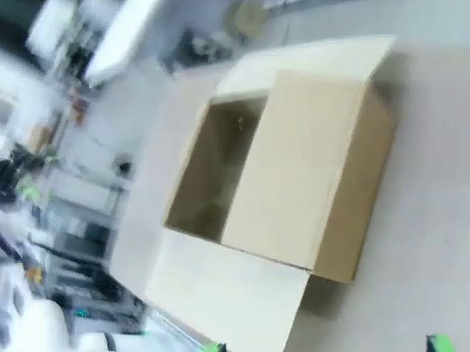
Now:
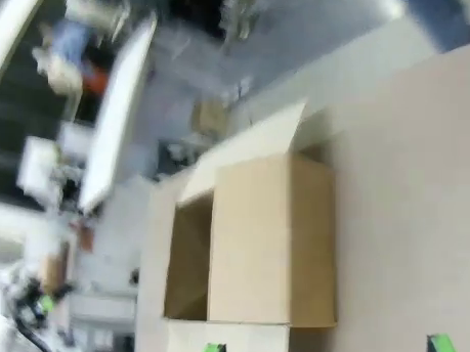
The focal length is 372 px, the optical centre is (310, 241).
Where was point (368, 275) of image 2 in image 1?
[402, 242]
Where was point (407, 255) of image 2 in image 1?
[450, 234]
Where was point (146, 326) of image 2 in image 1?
[133, 228]
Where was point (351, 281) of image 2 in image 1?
[382, 242]
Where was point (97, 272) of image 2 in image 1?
[84, 152]
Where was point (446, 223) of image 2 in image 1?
out of view
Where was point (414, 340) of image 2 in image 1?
[433, 323]
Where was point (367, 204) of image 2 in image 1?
[421, 168]
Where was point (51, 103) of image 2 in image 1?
out of view
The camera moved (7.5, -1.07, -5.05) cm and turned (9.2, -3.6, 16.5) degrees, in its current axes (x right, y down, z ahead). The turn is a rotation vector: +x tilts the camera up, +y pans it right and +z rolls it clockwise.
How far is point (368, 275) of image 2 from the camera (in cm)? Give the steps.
Same point in image 1: (402, 242)
Lens distortion: small
Corrected for the turn = (402, 242) rotated by (-9.2, 3.6, -16.5) degrees = (433, 272)
Shift in x = 433 - 368 = 65 px
Pixels from centre = 433 - 310 = 123 px
Depth = (focal length * move right - pixels from centre * move ahead) / shift = (372 * 7.5 - 123 * (-5.05)) / 65 = (2790 - (-621.15)) / 65 = 3411.15 / 65 = 52.5 cm
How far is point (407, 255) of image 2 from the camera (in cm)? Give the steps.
Same point in image 1: (450, 234)
Lens distortion: too large to triangulate
Depth: about 48.1 cm
